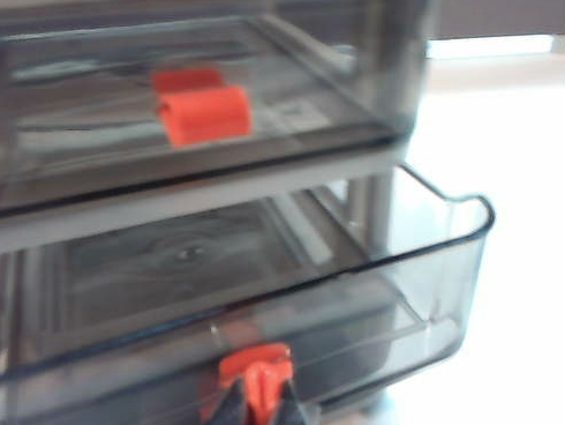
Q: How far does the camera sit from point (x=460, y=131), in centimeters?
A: 40.6
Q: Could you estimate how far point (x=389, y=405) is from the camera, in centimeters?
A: 19.1
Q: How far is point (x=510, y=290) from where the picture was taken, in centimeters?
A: 24.2
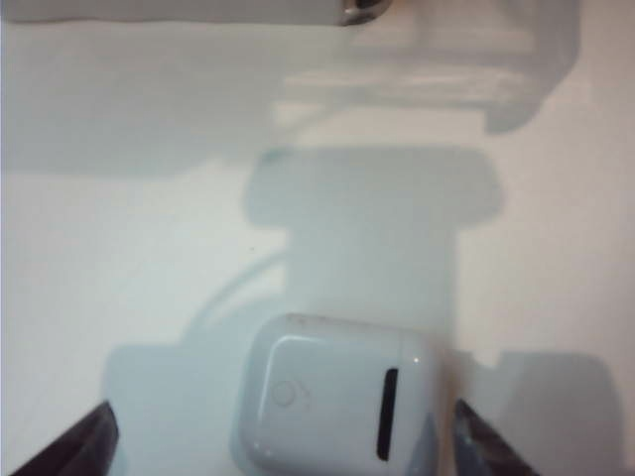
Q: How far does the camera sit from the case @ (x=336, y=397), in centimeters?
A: 11.3
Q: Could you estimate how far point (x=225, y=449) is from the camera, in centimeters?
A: 13.4
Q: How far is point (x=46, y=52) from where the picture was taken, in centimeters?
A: 17.3
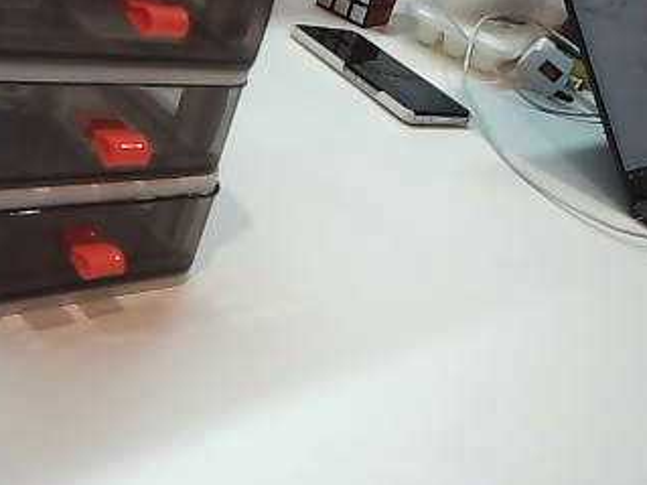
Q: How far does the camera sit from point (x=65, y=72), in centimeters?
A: 31.2
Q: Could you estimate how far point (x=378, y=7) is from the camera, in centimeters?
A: 89.3
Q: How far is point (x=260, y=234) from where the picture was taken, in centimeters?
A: 48.2
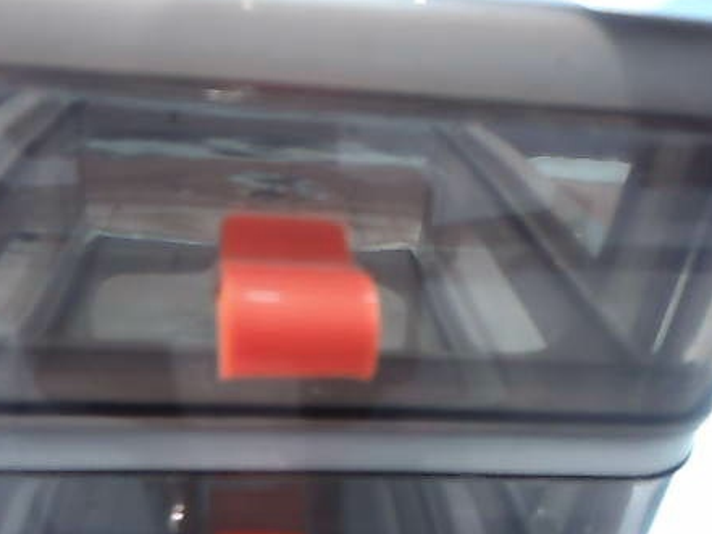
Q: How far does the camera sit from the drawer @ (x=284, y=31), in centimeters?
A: 6.4
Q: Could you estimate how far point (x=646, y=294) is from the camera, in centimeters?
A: 8.8
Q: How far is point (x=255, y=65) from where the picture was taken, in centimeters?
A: 6.5
